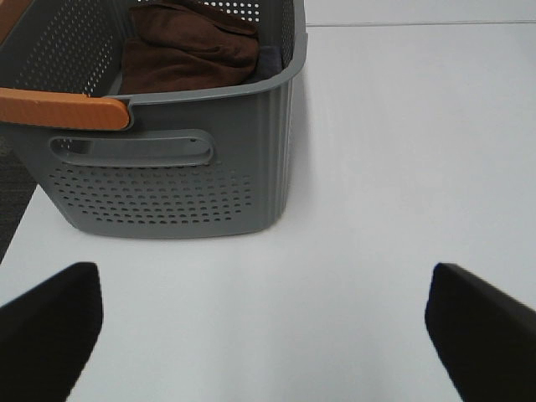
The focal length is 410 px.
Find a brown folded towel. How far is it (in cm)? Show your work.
Pixel: (188, 50)
Endpoints: (124, 46), (259, 46)
Span in the image = 259 - 124 = 135 px
Actual span ≈ 17.9 cm
Depth = focal length · actual span / span in the image = 410 · 17.9 / 135 = 54.4 cm
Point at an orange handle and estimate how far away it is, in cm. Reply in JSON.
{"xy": [63, 110], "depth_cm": 25.9}
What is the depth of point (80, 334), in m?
0.108
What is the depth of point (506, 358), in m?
0.087
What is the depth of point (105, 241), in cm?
41.4
